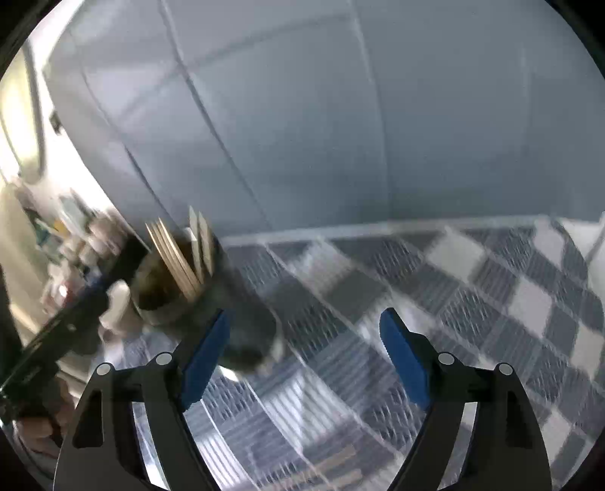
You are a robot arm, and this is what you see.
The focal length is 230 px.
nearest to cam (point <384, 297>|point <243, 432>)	point <243, 432>
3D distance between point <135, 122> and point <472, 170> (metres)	0.506
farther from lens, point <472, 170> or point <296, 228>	point <296, 228>
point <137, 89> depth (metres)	0.211
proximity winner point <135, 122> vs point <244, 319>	point <244, 319>
